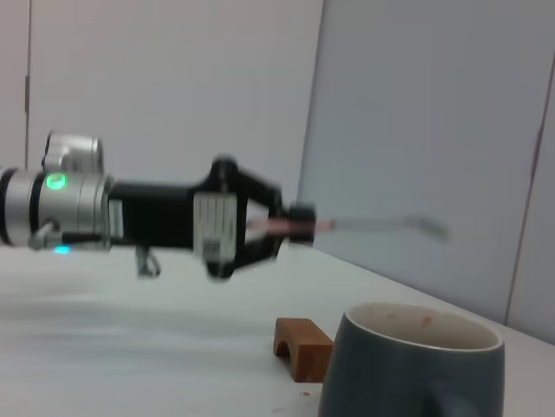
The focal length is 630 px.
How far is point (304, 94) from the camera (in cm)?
93.8
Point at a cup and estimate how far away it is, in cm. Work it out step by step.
Location: (412, 400)
Opposite edges: (322, 397), (501, 412)
Size in the image = sqrt((501 - 322)^2 + (412 - 397)^2) = 180 px
True size ≈ 8.7 cm
Depth = focal length * true size / size in the image = 630 * 8.7 / 180 = 30.4 cm
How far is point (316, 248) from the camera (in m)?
0.96
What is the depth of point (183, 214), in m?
0.44
